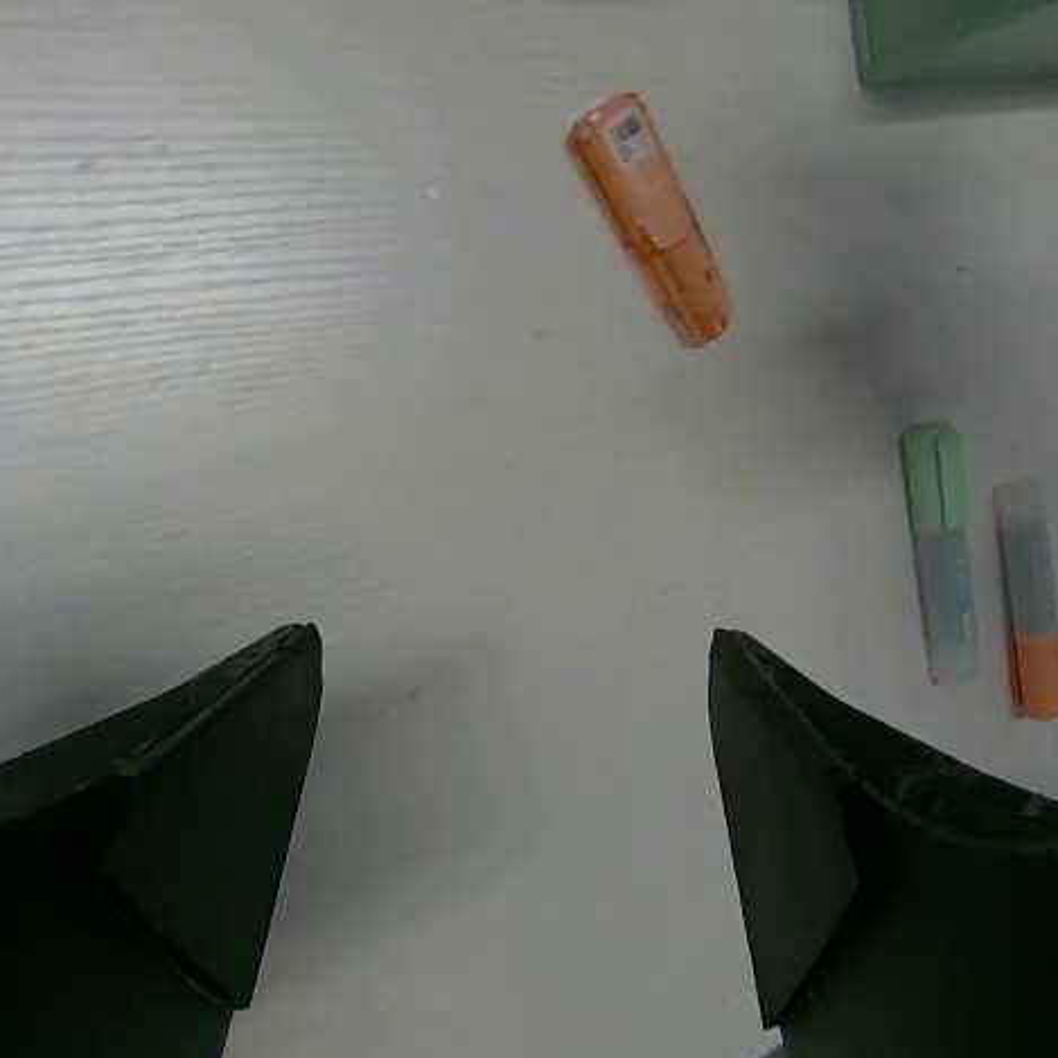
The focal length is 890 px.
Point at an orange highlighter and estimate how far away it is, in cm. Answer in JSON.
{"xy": [616, 147], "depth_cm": 27.7}
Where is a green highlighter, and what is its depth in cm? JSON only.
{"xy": [932, 450], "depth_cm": 36.8}
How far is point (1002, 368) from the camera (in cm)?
40.6
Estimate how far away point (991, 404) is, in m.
0.404
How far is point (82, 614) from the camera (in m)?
0.224
